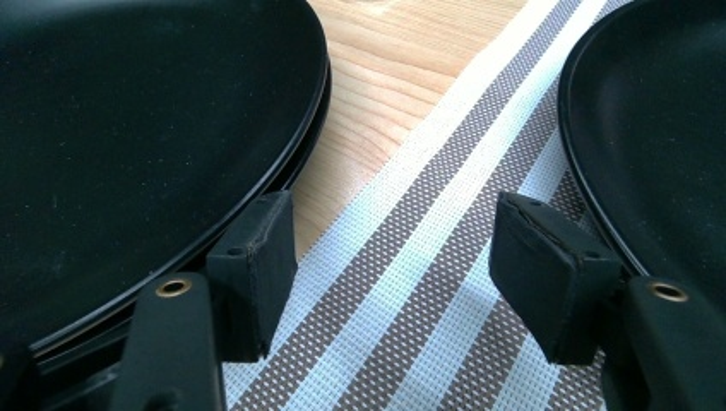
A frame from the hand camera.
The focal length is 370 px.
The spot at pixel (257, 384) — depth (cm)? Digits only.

10.5

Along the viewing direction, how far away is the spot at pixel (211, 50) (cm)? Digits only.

16.7

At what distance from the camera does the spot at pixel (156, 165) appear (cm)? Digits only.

12.3

